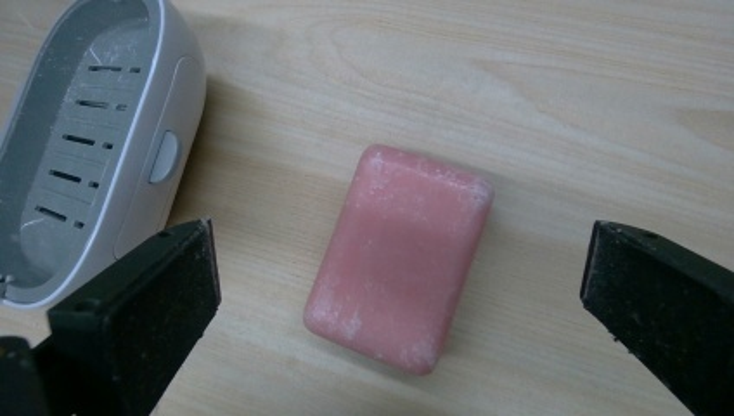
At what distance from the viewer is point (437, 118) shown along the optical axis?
0.171m

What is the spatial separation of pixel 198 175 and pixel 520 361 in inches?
6.59

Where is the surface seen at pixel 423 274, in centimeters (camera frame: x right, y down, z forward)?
(2.0, 2.4, 13.3)

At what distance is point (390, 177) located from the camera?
0.457 ft

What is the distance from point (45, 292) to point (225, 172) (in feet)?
0.271

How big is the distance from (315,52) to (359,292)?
0.119 meters

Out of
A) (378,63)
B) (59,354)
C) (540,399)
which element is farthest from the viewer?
(378,63)

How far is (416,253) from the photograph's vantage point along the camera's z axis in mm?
135

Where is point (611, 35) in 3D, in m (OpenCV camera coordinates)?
(0.109, -0.076, 0.166)

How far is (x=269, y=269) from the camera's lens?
6.78 inches

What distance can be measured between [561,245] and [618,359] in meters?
0.049

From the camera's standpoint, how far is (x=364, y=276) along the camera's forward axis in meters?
0.136

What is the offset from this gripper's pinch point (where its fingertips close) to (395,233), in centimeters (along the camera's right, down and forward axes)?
(0.2, 0.3, 2.4)

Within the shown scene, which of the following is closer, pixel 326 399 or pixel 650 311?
pixel 650 311

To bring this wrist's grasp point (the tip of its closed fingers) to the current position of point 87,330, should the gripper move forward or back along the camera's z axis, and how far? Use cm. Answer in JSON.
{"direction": "back", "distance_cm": 5.8}

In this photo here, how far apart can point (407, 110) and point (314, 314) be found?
99 mm

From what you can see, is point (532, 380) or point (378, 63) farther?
point (378, 63)

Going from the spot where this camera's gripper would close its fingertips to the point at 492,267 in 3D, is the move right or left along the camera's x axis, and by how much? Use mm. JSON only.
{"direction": "right", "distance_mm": 45}

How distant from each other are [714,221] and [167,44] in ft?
0.717

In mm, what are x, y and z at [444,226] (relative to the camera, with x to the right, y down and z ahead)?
(28, 7, 135)

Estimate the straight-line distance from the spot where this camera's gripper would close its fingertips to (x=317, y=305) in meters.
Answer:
0.046

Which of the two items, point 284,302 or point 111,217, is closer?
point 111,217

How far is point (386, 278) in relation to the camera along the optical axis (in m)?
0.135

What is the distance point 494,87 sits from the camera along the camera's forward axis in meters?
0.170

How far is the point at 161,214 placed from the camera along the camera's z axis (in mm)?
146

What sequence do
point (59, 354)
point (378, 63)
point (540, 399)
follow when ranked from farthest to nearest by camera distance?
1. point (378, 63)
2. point (540, 399)
3. point (59, 354)

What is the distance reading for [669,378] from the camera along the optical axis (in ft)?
0.232
